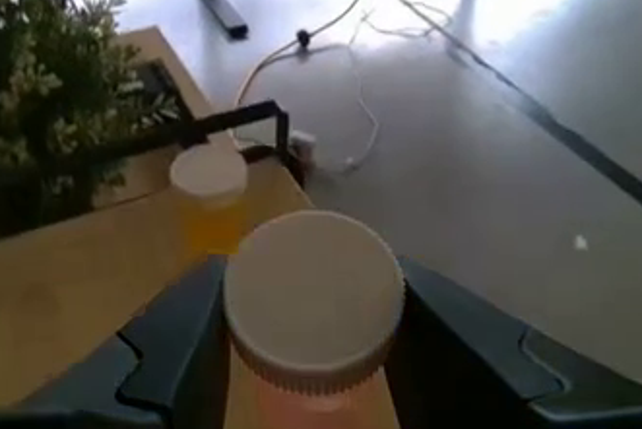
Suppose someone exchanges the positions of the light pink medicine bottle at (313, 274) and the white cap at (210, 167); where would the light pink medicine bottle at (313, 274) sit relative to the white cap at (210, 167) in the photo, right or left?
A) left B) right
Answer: A
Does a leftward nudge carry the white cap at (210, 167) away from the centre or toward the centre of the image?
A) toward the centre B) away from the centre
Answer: B
